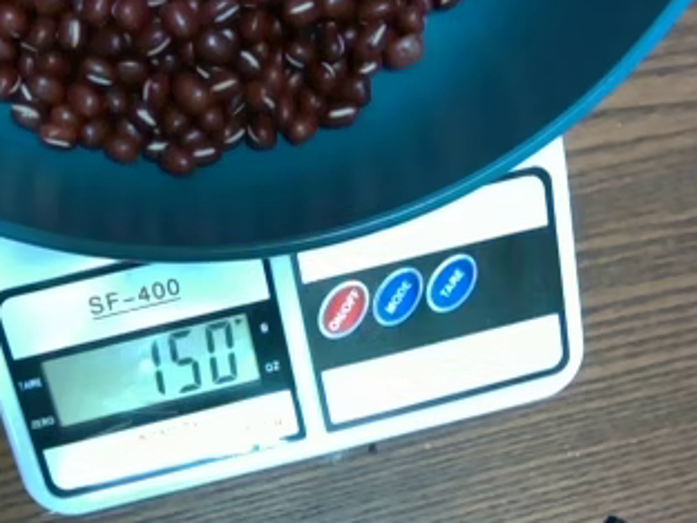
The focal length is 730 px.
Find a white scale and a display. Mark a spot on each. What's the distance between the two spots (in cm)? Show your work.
White scale: at (188, 374), depth ≈ 18.4 cm
Display: at (123, 376), depth ≈ 18.3 cm
Gap in the image plane ≈ 1.6 cm
Depth gap = 18.4 - 18.3 = 0.1 cm
Straight-line distance = sqrt(gap in the image plane^2 + depth gap^2) = sqrt(1.6^2 + 0.1^2) = 1.6 cm
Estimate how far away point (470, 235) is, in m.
0.184
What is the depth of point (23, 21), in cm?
13.8
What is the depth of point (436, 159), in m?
0.116
